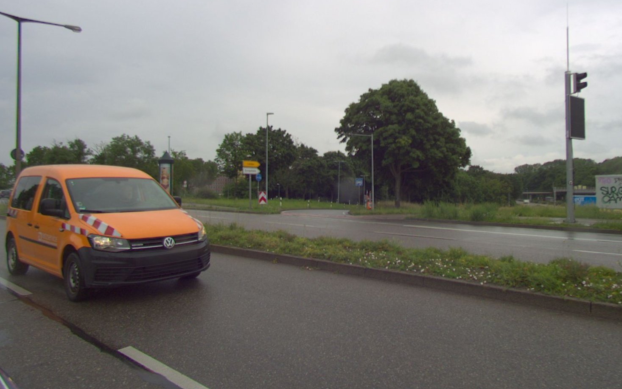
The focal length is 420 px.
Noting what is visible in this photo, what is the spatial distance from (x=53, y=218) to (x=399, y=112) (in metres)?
34.3

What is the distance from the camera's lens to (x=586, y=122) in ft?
55.6

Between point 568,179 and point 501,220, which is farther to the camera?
point 501,220

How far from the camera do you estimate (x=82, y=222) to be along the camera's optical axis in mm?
6729

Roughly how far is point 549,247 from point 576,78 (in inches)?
405

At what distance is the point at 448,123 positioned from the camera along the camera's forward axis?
38.5 metres

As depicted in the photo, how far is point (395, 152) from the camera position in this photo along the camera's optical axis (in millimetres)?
35419

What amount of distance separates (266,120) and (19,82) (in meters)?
19.6

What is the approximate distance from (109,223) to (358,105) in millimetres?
33919

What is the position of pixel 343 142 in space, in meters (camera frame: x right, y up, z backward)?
(3.44, 5.33, -44.29)

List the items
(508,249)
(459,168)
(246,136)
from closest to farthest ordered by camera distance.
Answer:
(508,249) < (459,168) < (246,136)

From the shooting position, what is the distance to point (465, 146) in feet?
131

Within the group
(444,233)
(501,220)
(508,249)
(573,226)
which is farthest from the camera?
(501,220)

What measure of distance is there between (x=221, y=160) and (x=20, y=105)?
161ft

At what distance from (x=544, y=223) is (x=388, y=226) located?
21.7 feet

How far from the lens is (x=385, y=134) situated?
36.3m

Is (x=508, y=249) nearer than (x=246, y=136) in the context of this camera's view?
Yes

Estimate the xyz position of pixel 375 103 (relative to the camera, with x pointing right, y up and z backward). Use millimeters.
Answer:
(5759, 7812, -37035)

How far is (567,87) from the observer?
1661 centimetres

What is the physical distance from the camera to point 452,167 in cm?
4057

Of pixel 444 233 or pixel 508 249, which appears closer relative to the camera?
pixel 508 249

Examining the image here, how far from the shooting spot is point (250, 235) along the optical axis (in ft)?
32.2

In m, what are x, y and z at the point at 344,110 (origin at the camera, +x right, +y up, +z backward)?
(3.56, 8.48, -43.31)
